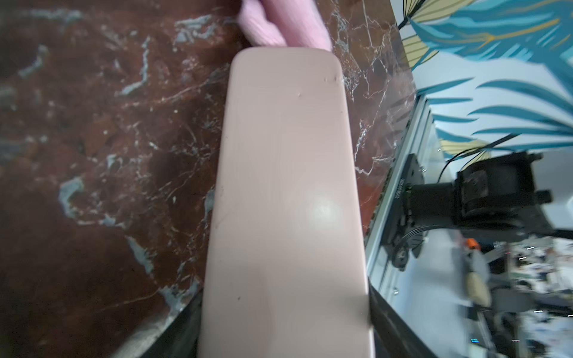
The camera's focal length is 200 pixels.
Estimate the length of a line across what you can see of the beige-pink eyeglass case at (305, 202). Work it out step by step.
Real span ≈ 6.3 cm
Edges: (214, 202), (358, 202)
Span in pixels = 358 − 214 = 144 px
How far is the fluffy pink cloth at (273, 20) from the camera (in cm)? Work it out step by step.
Real span ≈ 6.5 cm
Edges: (237, 18), (324, 25)
Span in pixels = √((324 − 237)² + (25 − 18)²) = 87 px
Distance from the camera = focal length × real span / span in pixels = 200 × 6.5 / 87 = 14.9 cm
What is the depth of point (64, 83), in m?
0.09
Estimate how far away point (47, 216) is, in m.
0.09
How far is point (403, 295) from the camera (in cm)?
31.1
